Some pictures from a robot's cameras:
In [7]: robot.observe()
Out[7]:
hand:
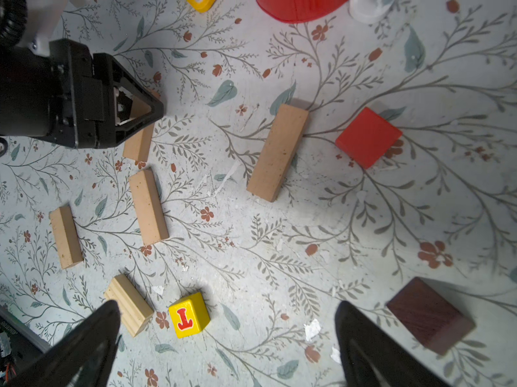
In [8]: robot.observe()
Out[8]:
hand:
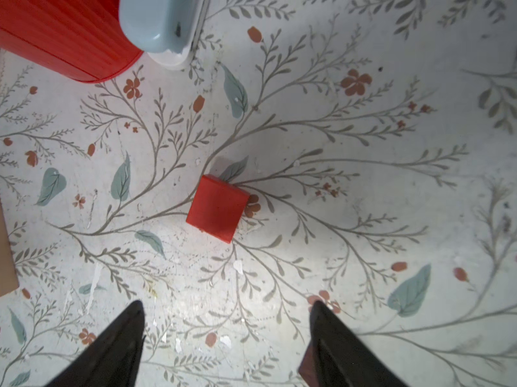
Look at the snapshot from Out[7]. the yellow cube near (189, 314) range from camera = 0.204 meters
